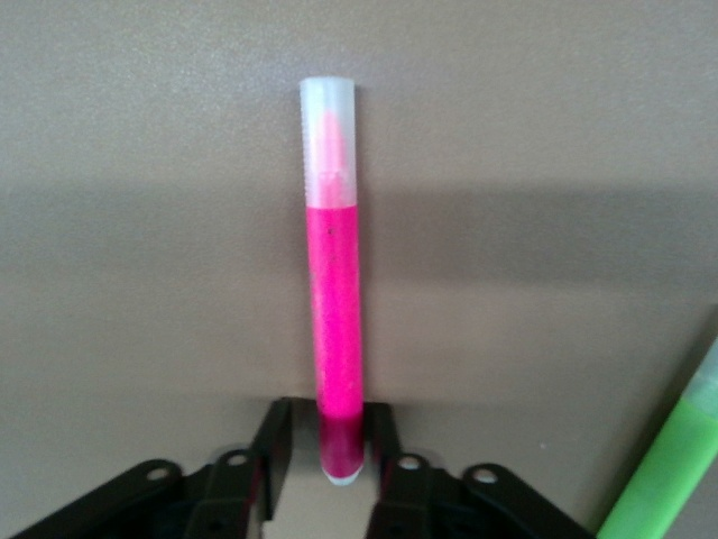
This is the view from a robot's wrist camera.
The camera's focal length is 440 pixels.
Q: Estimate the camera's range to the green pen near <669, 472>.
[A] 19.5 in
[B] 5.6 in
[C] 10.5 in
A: B
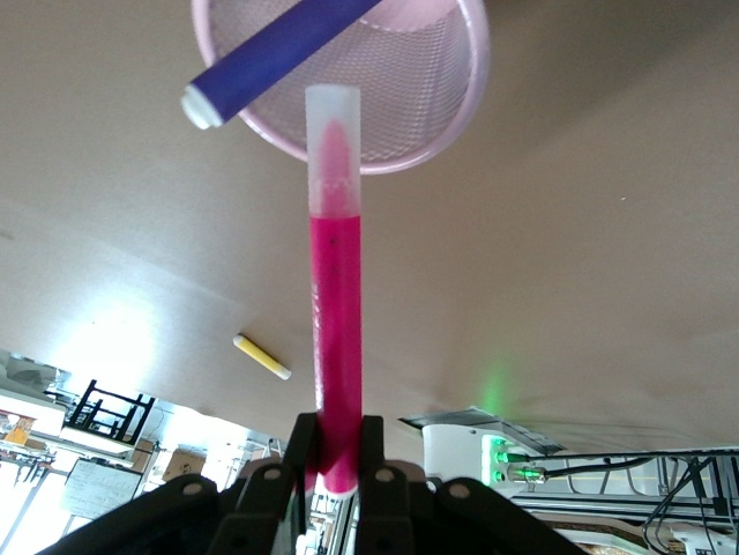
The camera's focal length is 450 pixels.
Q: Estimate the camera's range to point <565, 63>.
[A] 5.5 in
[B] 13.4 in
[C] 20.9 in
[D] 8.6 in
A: D
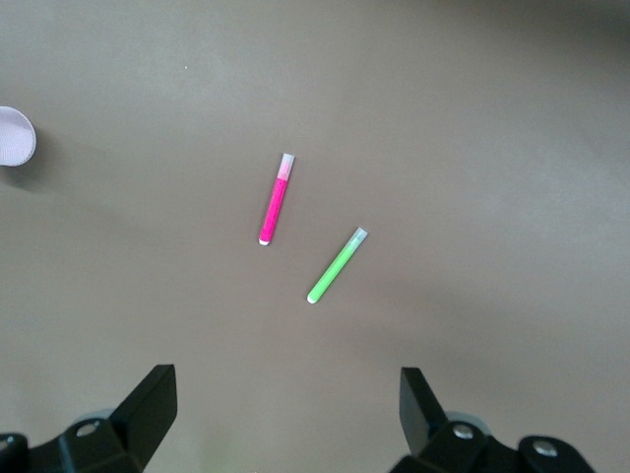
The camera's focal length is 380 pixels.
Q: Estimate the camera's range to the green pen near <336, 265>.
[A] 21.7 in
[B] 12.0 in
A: A
